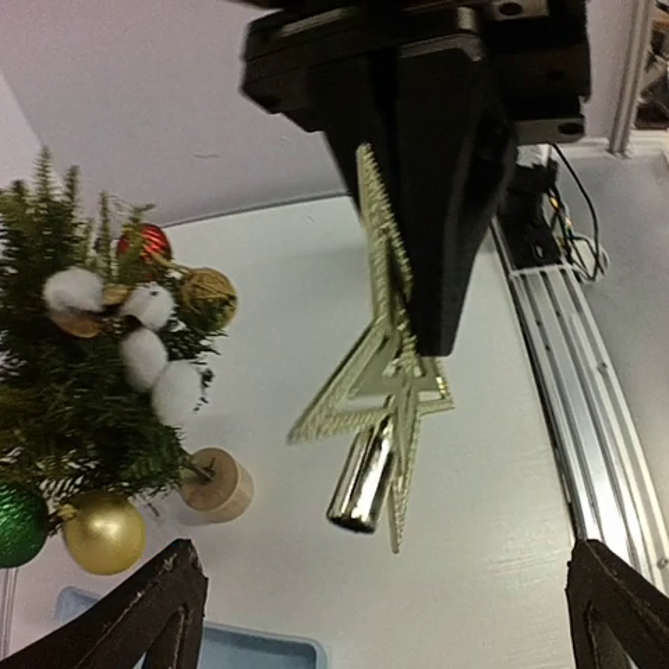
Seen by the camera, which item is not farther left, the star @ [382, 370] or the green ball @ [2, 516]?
The star.
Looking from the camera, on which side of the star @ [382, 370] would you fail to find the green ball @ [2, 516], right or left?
Right.
